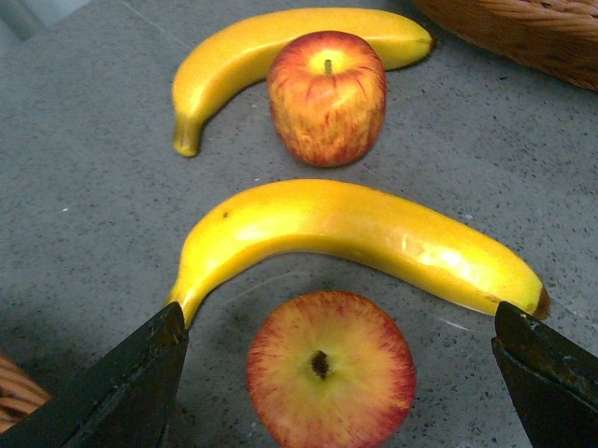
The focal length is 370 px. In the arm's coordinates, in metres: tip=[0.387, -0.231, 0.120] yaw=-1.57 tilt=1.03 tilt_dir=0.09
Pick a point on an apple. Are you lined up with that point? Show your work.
Apple: pixel (331, 371)
Spot straight below the gripper: (336, 342)
Error right in the image ≈ -0.003 m
Error up in the image ≈ -0.010 m
Image right, in the arm's axes = (cos(yaw), sin(yaw)) = (cos(-1.57), sin(-1.57)) = (0.001, -1.000)
Image up, in the arm's axes = (-sin(yaw), cos(yaw)) = (1.000, 0.001)
Move = error right × image right + error up × image up = -0.003 × (0.001, -1.000) + (-0.010) × (1.000, 0.001) = (-0.010, 0.003) m
Target = tip + move = (0.387, -0.231) + (-0.010, 0.003) = (0.377, -0.228) m
Distance to move = √((-0.010)² + 0.003²) = 0.010 m
Lined up (within 0.02 m)? 0.010 < 0.02, so yes
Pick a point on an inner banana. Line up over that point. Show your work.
Inner banana: pixel (380, 231)
Spot straight below the gripper: (336, 342)
Error right in the image ≈ 0.023 m
Error up in the image ≈ 0.057 m
Image right, in the arm's axes = (cos(yaw), sin(yaw)) = (cos(-1.57), sin(-1.57)) = (0.001, -1.000)
Image up, in the arm's axes = (-sin(yaw), cos(yaw)) = (1.000, 0.001)
Move = error right × image right + error up × image up = 0.023 × (0.001, -1.000) + 0.057 × (1.000, 0.001) = (0.057, -0.023) m
Target = tip + move = (0.387, -0.231) + (0.057, -0.023) = (0.444, -0.254) m
Distance to move = √(0.057² + (-0.023)²) = 0.061 m
Already lined up (within 0.02 m)? 0.061 ≥ 0.02, so no
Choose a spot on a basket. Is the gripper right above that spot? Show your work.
Basket: pixel (548, 35)
Spot straight below the gripper: (336, 342)
Error right in the image ≈ 0.131 m
Error up in the image ≈ 0.176 m
Image right, in the arm's axes = (cos(yaw), sin(yaw)) = (cos(-1.57), sin(-1.57)) = (0.001, -1.000)
Image up, in the arm's axes = (-sin(yaw), cos(yaw)) = (1.000, 0.001)
Move = error right × image right + error up × image up = 0.131 × (0.001, -1.000) + 0.176 × (1.000, 0.001) = (0.176, -0.131) m
Target = tip + move = (0.387, -0.231) + (0.176, -0.131) = (0.563, -0.362) m
Distance to move = √(0.176² + (-0.131)²) = 0.219 m
Lined up (within 0.02 m)? 0.219 ≥ 0.02, so no
